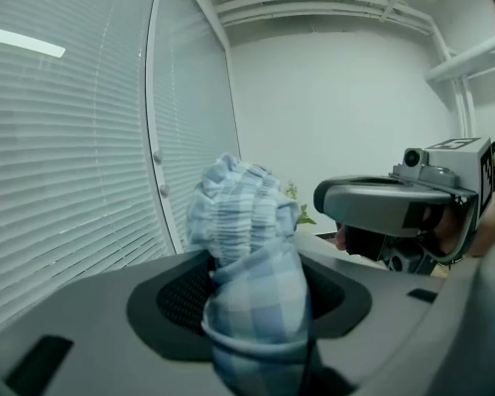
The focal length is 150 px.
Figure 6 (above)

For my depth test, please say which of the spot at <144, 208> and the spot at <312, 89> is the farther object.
The spot at <312, 89>
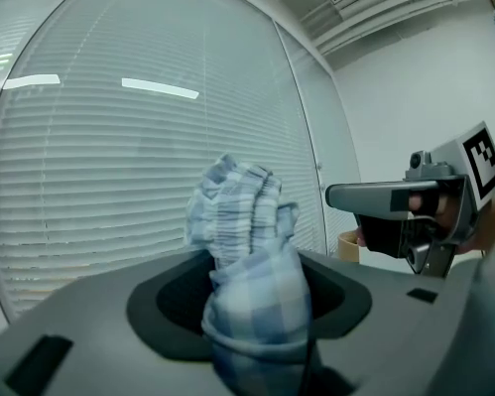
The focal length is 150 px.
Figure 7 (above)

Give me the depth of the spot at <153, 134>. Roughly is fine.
26 cm
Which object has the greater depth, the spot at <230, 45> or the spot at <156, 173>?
The spot at <230, 45>
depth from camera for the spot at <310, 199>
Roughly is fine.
62 cm
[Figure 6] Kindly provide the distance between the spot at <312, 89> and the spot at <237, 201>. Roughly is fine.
169 cm
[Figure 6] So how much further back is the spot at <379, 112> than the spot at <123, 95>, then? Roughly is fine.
85 cm
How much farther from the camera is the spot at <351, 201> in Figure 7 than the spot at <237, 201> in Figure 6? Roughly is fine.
4 cm
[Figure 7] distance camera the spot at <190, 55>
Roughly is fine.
30 cm
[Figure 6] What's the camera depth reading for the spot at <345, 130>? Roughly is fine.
124 cm
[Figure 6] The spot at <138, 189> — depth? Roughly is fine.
35 cm
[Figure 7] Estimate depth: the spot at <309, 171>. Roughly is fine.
63 cm
